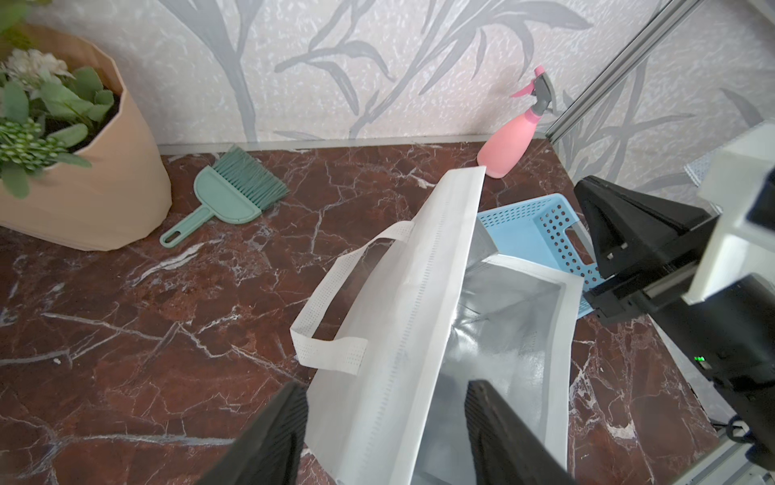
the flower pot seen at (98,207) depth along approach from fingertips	226 mm
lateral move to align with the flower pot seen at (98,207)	324 mm left
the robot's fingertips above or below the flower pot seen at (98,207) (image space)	below
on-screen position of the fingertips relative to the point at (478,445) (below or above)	above
